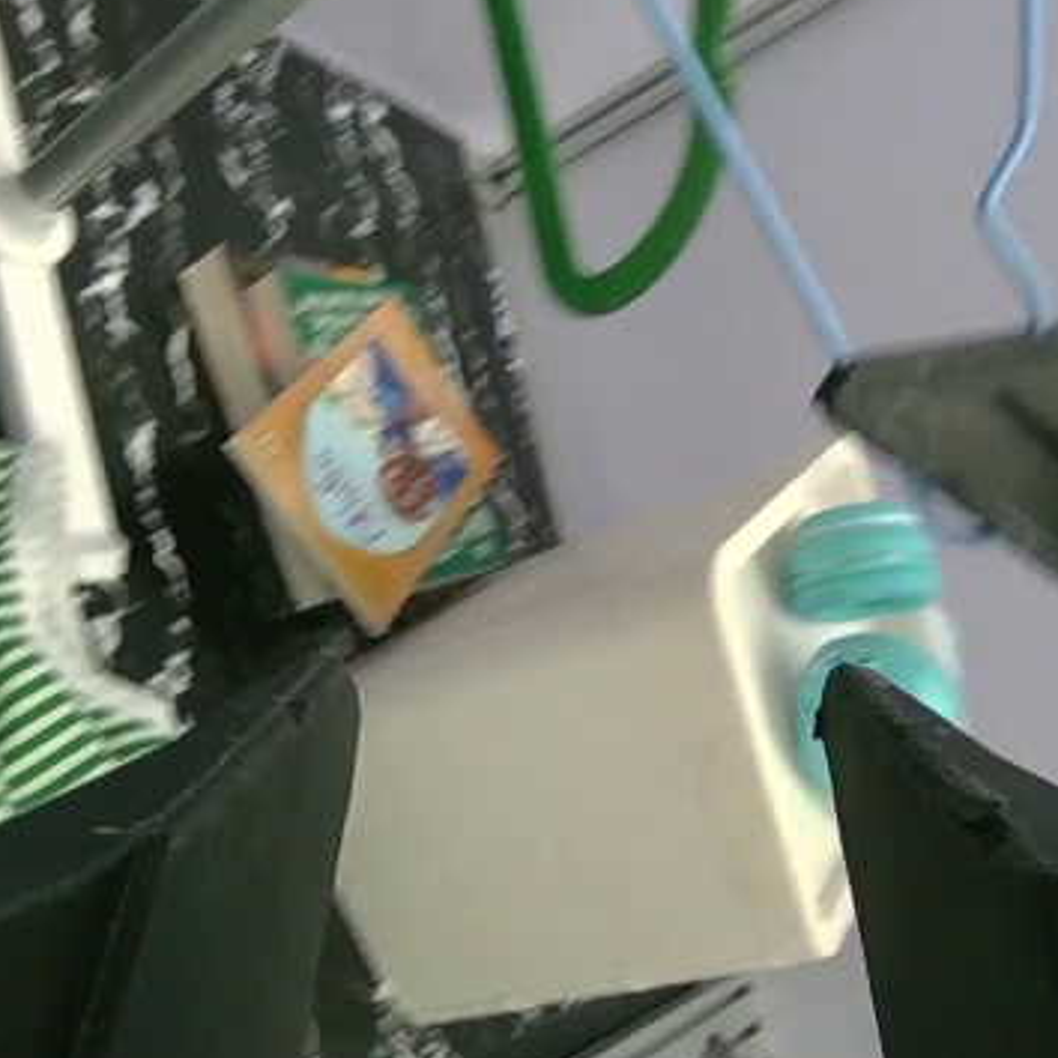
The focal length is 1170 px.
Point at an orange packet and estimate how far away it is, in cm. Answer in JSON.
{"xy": [372, 452], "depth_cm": 67.8}
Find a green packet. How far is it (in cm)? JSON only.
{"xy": [303, 303], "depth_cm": 68.2}
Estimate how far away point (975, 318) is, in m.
0.88
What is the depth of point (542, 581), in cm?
65.0
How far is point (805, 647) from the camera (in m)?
0.63
